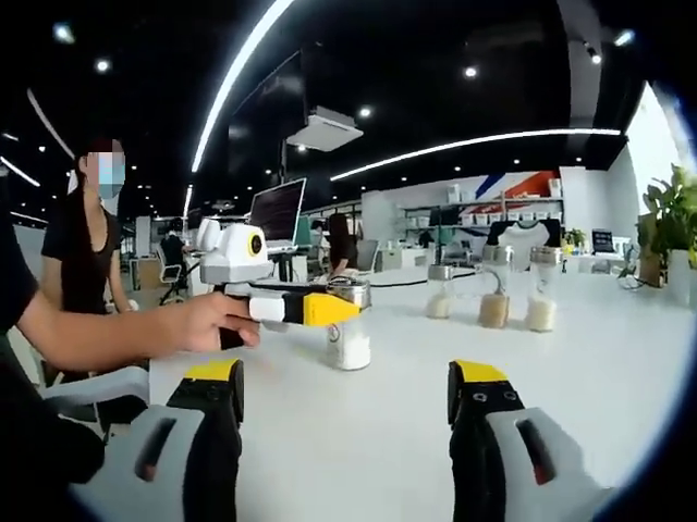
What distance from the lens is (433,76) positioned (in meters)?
1.964

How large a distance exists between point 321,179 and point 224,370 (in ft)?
6.780

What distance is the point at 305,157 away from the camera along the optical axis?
14.458 feet

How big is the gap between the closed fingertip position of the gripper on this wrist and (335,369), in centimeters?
11.0

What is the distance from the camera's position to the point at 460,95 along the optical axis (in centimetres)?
221.8

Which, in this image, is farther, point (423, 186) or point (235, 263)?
point (423, 186)

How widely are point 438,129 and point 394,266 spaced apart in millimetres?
2519

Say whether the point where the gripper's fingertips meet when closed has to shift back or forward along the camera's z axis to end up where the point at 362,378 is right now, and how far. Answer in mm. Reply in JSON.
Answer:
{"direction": "forward", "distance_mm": 70}

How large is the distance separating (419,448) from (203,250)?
26.2 centimetres

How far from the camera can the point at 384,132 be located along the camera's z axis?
357.7 cm

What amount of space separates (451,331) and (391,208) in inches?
223.68

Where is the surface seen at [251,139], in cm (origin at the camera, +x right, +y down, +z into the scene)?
(-38.5, -49.6, 79.1)

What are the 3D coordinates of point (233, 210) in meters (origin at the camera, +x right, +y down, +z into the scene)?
(-3.016, -1.367, 5.608)

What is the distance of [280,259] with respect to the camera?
2.883ft

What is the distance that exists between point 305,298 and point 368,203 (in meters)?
5.979

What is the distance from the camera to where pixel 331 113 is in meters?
2.656

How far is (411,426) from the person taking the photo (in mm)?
126

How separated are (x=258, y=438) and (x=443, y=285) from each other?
1.073ft

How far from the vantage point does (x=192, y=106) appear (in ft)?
7.080

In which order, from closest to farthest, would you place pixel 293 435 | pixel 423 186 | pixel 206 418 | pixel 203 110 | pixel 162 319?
pixel 206 418, pixel 293 435, pixel 162 319, pixel 203 110, pixel 423 186

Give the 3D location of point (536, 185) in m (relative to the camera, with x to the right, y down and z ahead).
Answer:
(3.977, -1.577, 3.371)

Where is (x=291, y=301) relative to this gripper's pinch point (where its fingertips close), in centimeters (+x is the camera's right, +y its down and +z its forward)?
(-5.8, -2.0, 6.6)

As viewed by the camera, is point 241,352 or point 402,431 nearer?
point 402,431

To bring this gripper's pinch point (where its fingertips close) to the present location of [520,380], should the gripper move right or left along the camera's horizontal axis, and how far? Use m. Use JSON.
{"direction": "right", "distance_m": 0.151}

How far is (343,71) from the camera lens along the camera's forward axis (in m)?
2.050

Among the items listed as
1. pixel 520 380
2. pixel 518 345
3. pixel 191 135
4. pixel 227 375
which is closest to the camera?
pixel 227 375

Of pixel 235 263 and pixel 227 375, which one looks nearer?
pixel 227 375
